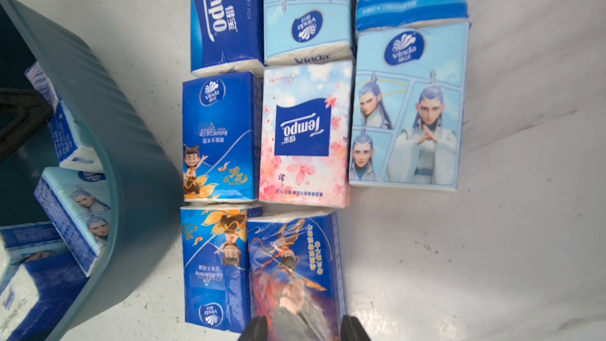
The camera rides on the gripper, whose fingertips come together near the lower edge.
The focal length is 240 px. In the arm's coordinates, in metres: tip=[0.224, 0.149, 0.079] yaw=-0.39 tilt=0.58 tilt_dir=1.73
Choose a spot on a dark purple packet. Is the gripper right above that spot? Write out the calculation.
Dark purple packet: at (297, 274)
Where the gripper would land: (326, 293)
Error right in the image ≈ -0.016 m
Error up in the image ≈ 0.007 m
Image right, in the arm's axes = (cos(yaw), sin(yaw)) = (cos(-0.39), sin(-0.39)) = (0.925, -0.380)
Image up, in the arm's axes = (-sin(yaw), cos(yaw)) = (0.380, 0.925)
Move = error right × image right + error up × image up = -0.016 × (0.925, -0.380) + 0.007 × (0.380, 0.925) = (-0.012, 0.013) m
Goal = tip + move = (0.224, 0.149) + (-0.012, 0.013) = (0.212, 0.162) m
Distance to move = √((-0.012)² + 0.013²) = 0.018 m
Lined up (within 0.02 m)? 0.018 < 0.02, so yes
